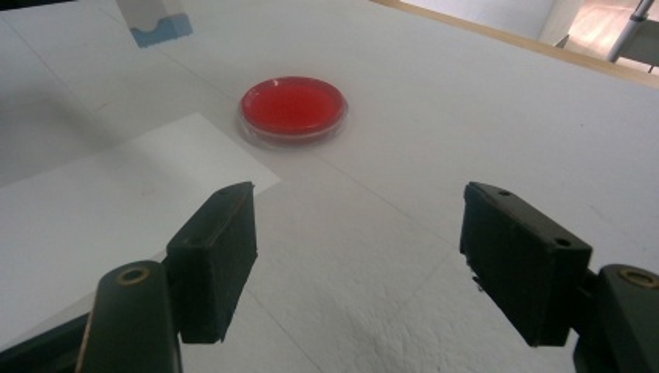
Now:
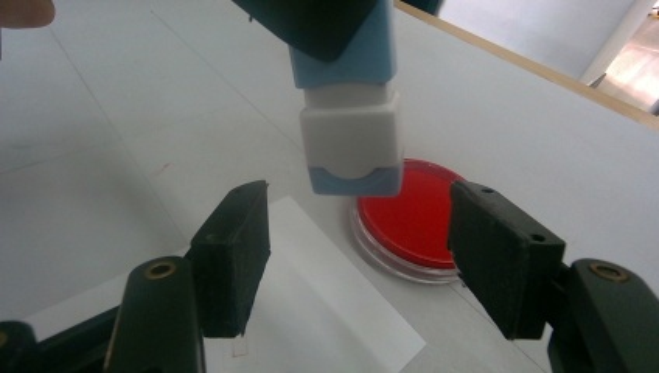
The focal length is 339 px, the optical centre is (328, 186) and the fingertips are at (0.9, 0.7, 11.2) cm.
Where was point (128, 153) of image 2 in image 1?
[76, 100]
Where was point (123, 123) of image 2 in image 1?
[73, 82]
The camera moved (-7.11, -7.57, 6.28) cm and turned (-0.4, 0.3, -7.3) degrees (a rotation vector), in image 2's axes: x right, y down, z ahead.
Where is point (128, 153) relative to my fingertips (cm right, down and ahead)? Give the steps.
Same point in image 1: (76, 100)
Lens distortion: small
With the camera's turn undone = (76, 100) rotated by (0.4, -0.3, 7.3) degrees = (86, 65)
Shift in y = 65 − 153 = -88 px
Pixels from centre = 65 − 186 = -121 px
Depth = (focal length × move down − pixels from centre × move ahead) / shift = (339 × (-7.57) − (-121) × 6.28) / (-88) = (-2566.23 − (-759.88)) / (-88) = -1806.35 / (-88) = 20.5 cm
Right of the camera = (x − centre x) × depth / focal length = (128 − 328) × 20.5 / 339 = -12.1 cm
Down from the camera = (y − centre y) × depth / focal length = (153 − 186) × 20.5 / 339 = -2.0 cm
From the fingertips = (right, down, depth) − fingertips = (-12.1, -2.0, 20.5) − (0.9, 0.7, 11.2) = (-13.0, -2.7, 9.3) cm
Between the fingers? no
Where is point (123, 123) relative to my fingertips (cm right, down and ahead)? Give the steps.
Same point in image 1: (73, 82)
Lens distortion: small
With the camera's turn undone = (73, 82) rotated by (0.4, -0.3, 7.3) degrees = (85, 47)
Shift in y = 47 − 123 = -76 px
Pixels from centre = 47 − 186 = -139 px
Depth = (focal length × move down − pixels from centre × move ahead) / shift = (339 × (-7.57) − (-139) × 6.28) / (-76) = (-2566.23 − (-872.92)) / (-76) = -1693.31 / (-76) = 22.3 cm
Right of the camera ≈ -13.6 cm
Down from the camera ≈ -4.2 cm
From the fingertips = (right, down, depth) − fingertips = (-13.6, -4.2, 22.3) − (0.9, 0.7, 11.2) = (-14.5, -4.9, 11.1) cm
Between the fingers? no
